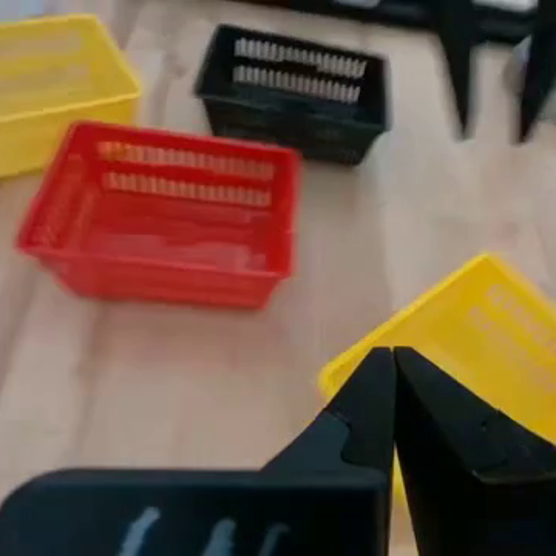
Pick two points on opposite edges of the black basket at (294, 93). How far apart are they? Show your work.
True span ≈ 15.3 cm
Edges: (199, 76), (386, 117)
Apparent span = √((386 - 199)² + (117 - 76)²) = 191 px
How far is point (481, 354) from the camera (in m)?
0.349
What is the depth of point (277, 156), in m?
0.348
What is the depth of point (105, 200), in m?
0.360
